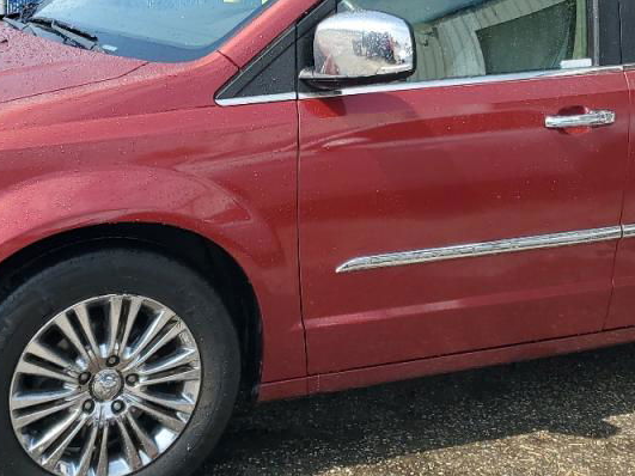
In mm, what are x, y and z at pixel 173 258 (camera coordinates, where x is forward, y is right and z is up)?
(3278, -380, -55)

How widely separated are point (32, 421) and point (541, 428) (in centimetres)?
168

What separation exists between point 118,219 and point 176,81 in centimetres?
41

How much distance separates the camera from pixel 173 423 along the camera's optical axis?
335 centimetres

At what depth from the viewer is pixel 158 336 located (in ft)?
10.7

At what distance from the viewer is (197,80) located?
325cm

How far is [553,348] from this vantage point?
393cm

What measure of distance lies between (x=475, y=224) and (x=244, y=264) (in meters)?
0.73

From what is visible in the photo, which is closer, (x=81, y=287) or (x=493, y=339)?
(x=81, y=287)

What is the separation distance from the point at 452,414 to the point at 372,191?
105 centimetres

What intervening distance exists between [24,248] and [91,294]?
8.0 inches

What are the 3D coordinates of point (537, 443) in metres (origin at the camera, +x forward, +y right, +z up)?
(3.89, 0.70, -0.65)

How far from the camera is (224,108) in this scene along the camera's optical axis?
10.7 feet

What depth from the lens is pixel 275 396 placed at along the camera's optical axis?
11.5ft

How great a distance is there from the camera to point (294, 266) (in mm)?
3380

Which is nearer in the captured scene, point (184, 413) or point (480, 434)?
point (184, 413)

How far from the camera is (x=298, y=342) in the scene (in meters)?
3.46

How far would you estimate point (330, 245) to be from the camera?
11.2 feet

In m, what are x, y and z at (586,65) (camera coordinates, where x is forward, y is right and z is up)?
(3.80, 0.84, 0.54)

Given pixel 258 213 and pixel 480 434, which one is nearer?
pixel 258 213

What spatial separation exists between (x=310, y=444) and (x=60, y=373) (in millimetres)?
989
